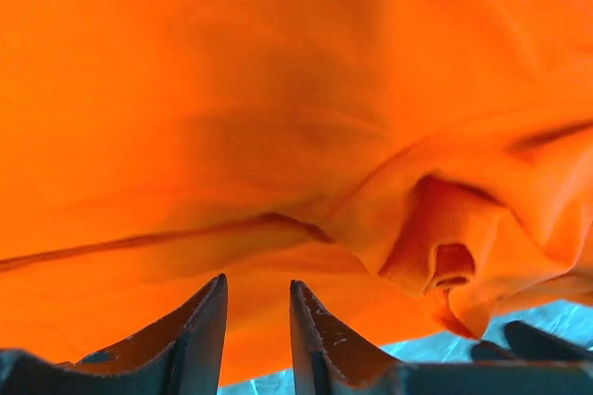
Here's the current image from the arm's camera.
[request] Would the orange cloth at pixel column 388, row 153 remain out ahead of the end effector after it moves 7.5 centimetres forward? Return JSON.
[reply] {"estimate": false}
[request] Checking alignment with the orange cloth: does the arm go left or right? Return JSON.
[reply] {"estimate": "right"}
